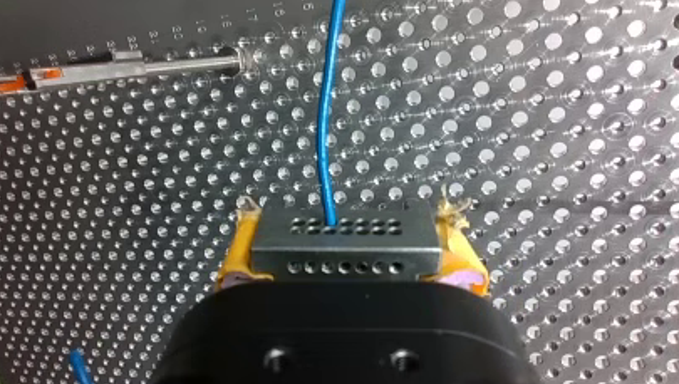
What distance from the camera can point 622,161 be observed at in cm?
28.0

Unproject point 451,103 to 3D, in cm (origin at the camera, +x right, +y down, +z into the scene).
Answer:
(6.8, -5.3, 30.2)

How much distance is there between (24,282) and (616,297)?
50.9 cm

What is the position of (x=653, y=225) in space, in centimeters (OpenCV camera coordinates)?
(17.8, 1.9, 28.4)

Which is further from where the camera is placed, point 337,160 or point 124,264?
point 124,264

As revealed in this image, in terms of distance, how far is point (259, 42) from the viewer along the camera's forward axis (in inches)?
13.12

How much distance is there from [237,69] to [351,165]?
101 mm

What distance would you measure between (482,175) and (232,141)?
6.91 inches

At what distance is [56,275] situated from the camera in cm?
47.5

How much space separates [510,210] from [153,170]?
0.27 m

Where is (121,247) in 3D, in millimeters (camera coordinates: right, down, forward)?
(-186, 47, 431)

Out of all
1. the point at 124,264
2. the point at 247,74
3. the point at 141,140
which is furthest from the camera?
the point at 124,264

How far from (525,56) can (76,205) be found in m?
0.37

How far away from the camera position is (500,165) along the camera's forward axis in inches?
11.91

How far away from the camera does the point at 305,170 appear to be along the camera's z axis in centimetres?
35.1

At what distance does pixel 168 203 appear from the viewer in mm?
400

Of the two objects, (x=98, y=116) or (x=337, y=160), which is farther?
(x=98, y=116)

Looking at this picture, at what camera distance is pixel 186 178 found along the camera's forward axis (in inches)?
15.22

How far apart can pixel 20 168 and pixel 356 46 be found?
12.79 inches

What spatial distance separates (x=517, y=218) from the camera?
309 millimetres

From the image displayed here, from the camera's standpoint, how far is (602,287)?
304 millimetres

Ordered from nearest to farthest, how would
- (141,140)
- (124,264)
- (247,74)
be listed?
(247,74), (141,140), (124,264)

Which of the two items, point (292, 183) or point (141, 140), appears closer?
point (292, 183)
